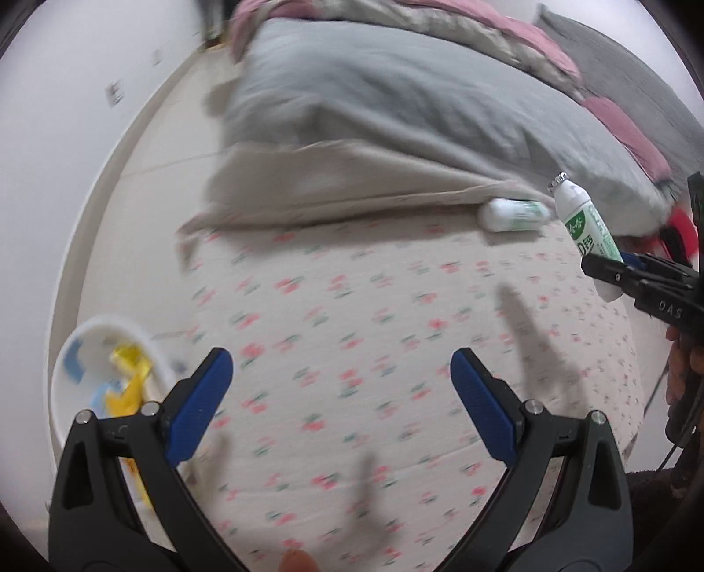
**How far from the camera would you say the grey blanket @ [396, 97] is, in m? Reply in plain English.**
The camera depth at the grey blanket @ [396, 97] is 0.191 m.

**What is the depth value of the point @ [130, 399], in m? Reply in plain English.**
The camera depth at the point @ [130, 399] is 0.151 m.

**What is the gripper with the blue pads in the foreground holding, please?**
Nothing, it's empty.

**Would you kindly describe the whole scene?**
A bed with a floral sheet and rumpled grey and pink bedding fills most of the view, with a white bottle lying on it and another held by a black gripper on the right. A white bin containing yellow and blue items stands on the pale floor to the left. The fingers of another black gripper with blue pads are in the foreground.

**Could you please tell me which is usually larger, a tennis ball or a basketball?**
A basketball is larger than a tennis ball.

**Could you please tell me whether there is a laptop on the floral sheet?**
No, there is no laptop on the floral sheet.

